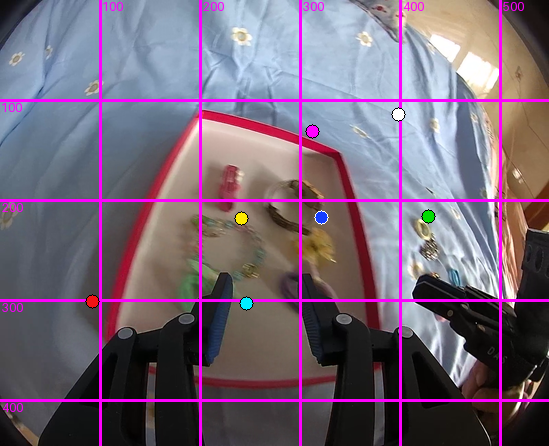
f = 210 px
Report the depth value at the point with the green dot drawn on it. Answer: 0.305 metres
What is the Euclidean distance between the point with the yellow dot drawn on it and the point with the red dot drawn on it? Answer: 0.155 metres
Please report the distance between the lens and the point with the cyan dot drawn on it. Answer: 0.162 metres
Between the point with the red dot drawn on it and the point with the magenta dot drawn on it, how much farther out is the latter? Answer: 0.207 metres
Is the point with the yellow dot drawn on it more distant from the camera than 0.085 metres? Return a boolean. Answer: true
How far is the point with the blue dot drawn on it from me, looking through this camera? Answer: 0.237 metres
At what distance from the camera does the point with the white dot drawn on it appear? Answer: 0.425 metres
